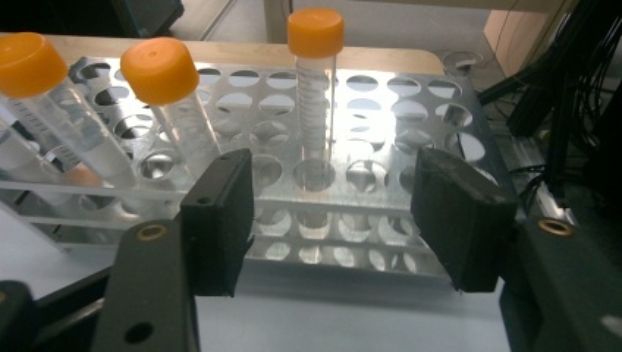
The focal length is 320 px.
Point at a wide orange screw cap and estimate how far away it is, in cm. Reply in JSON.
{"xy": [159, 69], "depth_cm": 9.2}
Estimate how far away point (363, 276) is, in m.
0.184
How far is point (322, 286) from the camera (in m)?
0.180
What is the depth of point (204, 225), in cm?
7.3
